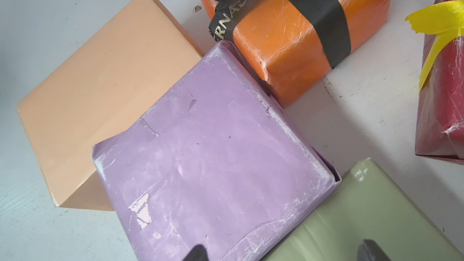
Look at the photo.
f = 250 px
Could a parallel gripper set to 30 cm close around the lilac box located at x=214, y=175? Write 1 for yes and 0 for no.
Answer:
1
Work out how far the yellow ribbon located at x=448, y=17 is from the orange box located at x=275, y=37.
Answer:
12.2 cm
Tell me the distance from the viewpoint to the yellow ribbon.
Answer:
17.1 cm
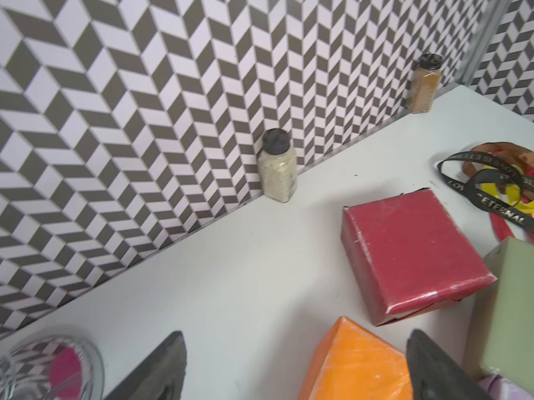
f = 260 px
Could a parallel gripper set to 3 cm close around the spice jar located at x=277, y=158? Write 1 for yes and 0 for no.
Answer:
0
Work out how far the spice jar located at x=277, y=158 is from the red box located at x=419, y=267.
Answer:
23.1 cm
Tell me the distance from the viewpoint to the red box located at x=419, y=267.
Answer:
30.4 cm
